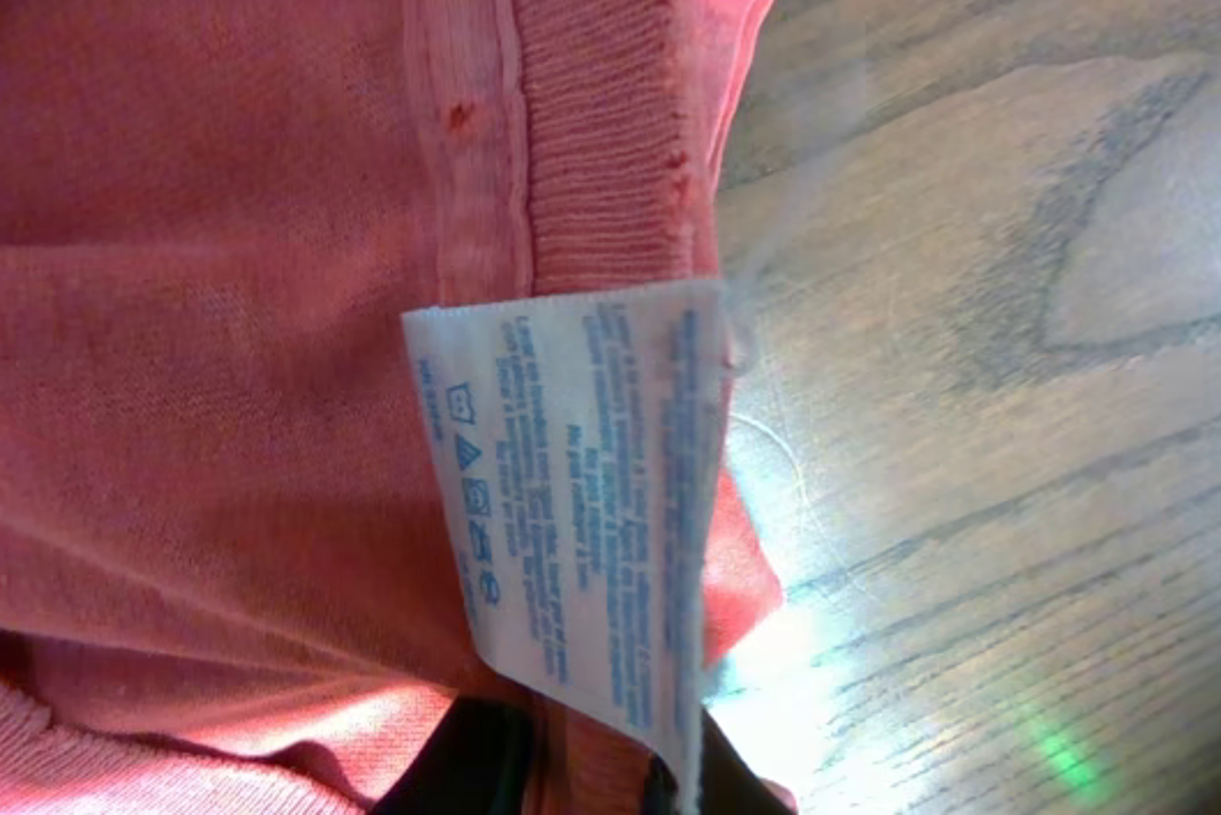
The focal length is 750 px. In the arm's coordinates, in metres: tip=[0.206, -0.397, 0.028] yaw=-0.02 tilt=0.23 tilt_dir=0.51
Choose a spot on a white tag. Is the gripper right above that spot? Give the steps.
White tag: at (608, 626)
Spot straight below the gripper: (527, 527)
Offset right in the picture ≈ 0.000 m
Offset up in the picture ≈ 0.022 m, after correcting for the viewing angle (in raw pixels, the point is below the landing spot)
Picture right, in the arm's axes = (cos(yaw), sin(yaw)) = (cos(-0.02), sin(-0.02)) = (1.000, -0.020)
Picture up, in the arm's axes = (-sin(yaw), cos(yaw)) = (0.020, 1.000)
Move = offset right × picture right + offset up × picture up = 0.000 × (1.000, -0.020) + 0.022 × (0.020, 1.000) = (0.000, 0.022) m
Goal = tip + move = (0.206, -0.397) + (0.000, 0.022) = (0.206, -0.375) m
Distance to move = √(0.000² + 0.022²) = 0.022 m
Lined up (within 0.02 m)? 0.022 ≥ 0.02, so no
